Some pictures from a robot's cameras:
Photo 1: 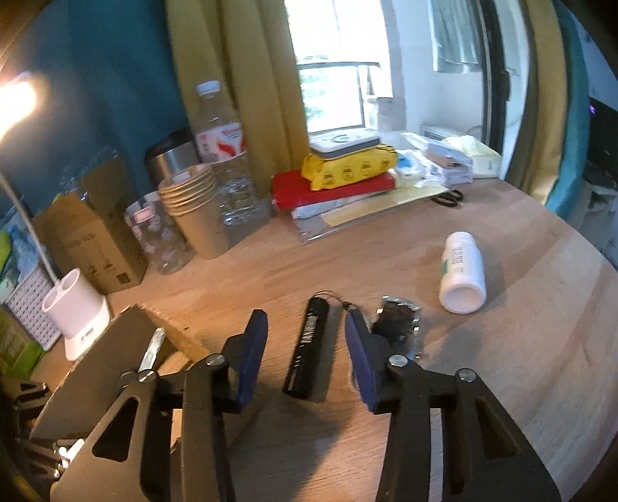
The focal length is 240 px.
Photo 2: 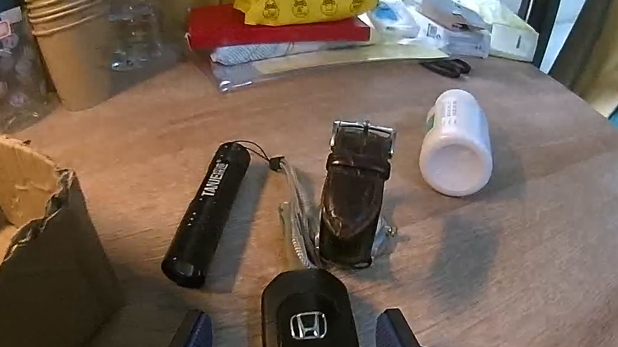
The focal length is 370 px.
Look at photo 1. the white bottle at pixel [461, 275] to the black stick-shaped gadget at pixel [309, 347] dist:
13.4 centimeters
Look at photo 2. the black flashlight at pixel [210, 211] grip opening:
2.0 centimeters
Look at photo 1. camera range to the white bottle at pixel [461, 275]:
16.1 centimeters
